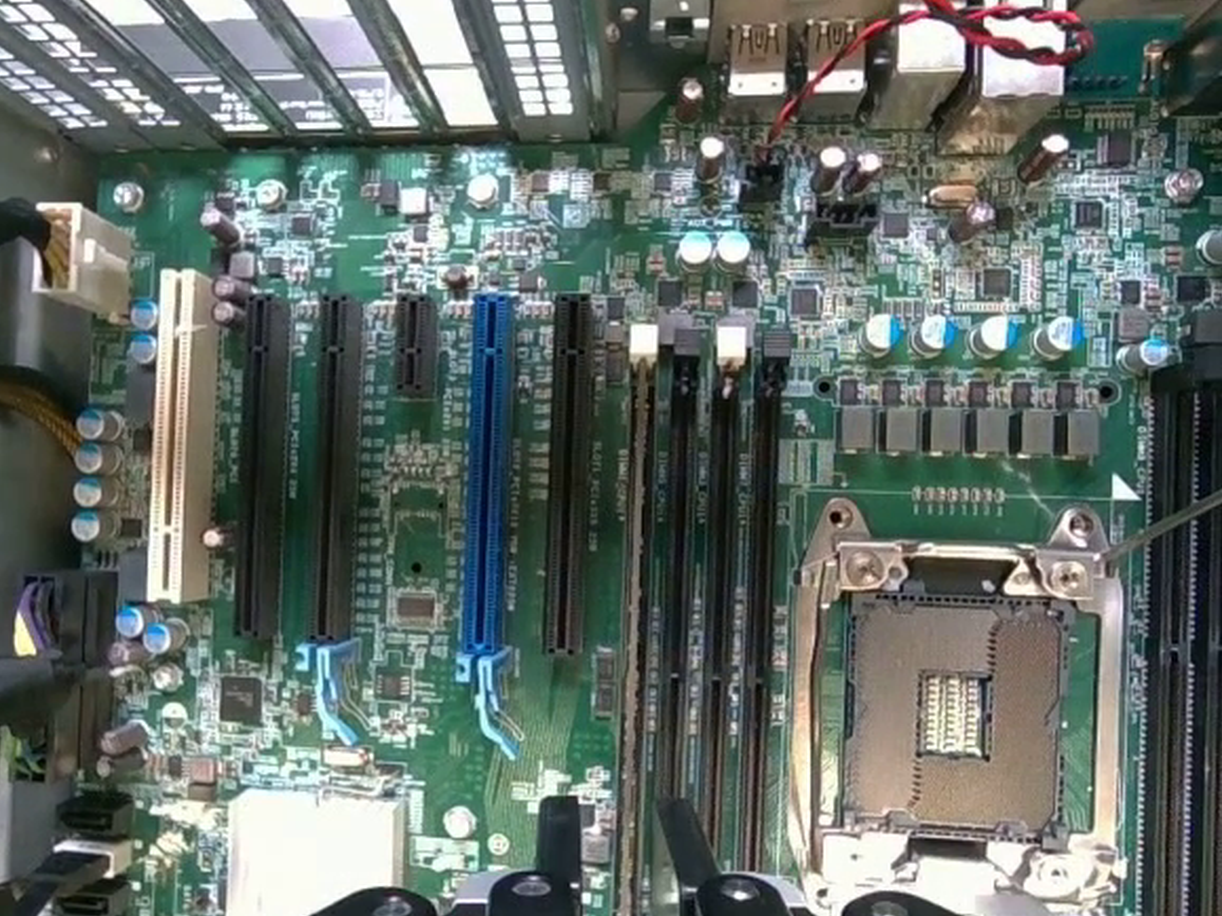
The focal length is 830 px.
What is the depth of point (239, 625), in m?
0.214
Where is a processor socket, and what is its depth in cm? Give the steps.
Position in the image: (952, 689)
Edges: (789, 715), (1122, 725)
Apparent span = √((1122 − 789)² + (725 − 715)²) = 333 px
True span ≈ 7.9 cm
Distance = focal length × true span ÷ apparent span = 830 × 7.9 ÷ 333 = 19.7 cm
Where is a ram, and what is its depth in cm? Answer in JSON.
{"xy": [634, 625], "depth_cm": 20.8}
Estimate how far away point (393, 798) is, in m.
0.218
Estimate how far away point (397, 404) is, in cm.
22.1
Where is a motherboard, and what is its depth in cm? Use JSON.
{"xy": [429, 247], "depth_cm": 22.0}
